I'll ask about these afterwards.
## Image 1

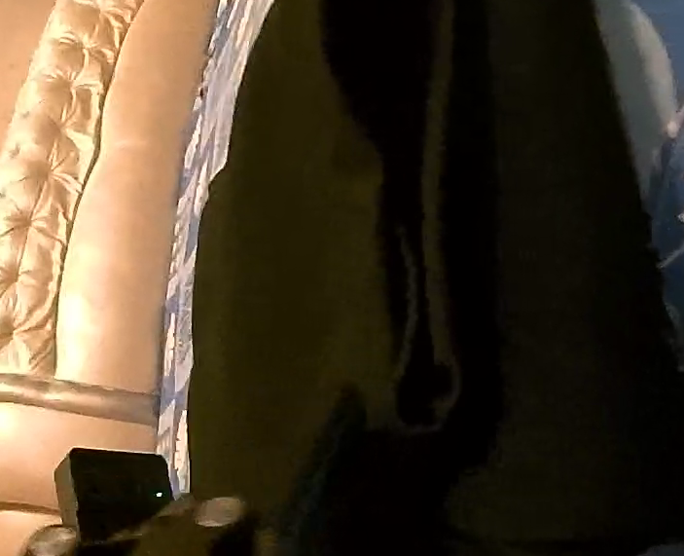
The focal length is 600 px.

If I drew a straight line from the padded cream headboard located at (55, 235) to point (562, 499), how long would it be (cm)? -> The real-world distance between the padded cream headboard located at (55, 235) and point (562, 499) is approximately 150.4 cm.
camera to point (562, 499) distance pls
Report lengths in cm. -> Point (562, 499) is at a depth of 9.3 cm.
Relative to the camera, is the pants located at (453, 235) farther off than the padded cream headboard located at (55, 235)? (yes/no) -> no
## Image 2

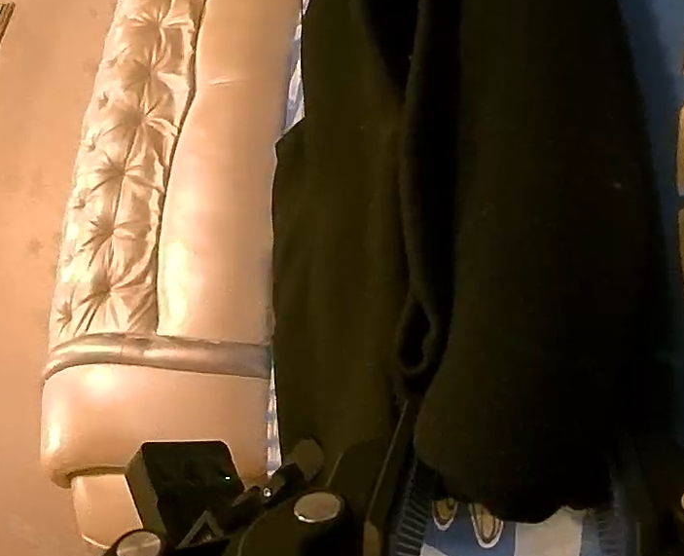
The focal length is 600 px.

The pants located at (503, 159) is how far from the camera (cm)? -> Seen from the camera, the pants located at (503, 159) lies at a depth of 11.2 cm.
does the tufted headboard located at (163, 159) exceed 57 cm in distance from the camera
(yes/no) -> yes
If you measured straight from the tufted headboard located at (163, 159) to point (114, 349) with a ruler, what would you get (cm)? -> The real-world distance between the tufted headboard located at (163, 159) and point (114, 349) is approximately 45.3 cm.
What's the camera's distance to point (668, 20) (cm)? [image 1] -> Point (668, 20) lies at roughly 11.2 cm from the camera.
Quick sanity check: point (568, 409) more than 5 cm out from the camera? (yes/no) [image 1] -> yes
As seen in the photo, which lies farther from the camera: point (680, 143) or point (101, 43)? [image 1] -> Given point (680, 143) and point (101, 43), the farther one from the lens is point (101, 43).
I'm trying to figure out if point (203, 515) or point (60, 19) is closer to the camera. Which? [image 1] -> Of point (203, 515) and point (60, 19), the one in front from the camera's view is point (203, 515).
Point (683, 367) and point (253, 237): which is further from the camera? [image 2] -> When point (683, 367) and point (253, 237) are compared by camera distance, the farther is point (253, 237).
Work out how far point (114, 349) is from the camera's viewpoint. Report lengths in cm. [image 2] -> Along the camera's viewing axis, point (114, 349) is 124.1 cm out.
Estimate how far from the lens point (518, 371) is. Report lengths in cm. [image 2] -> Measured from the camera, point (518, 371) is 10.3 cm away.
